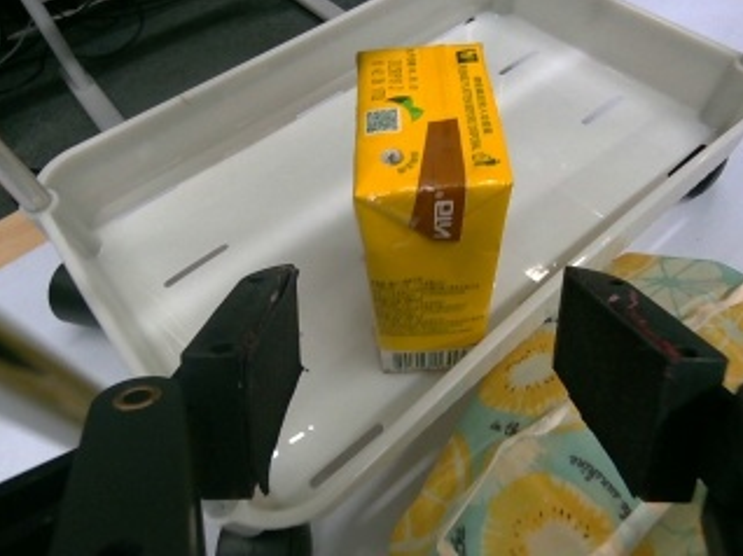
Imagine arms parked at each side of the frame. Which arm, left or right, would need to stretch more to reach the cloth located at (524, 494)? left
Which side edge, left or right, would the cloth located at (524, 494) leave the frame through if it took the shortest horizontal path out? right
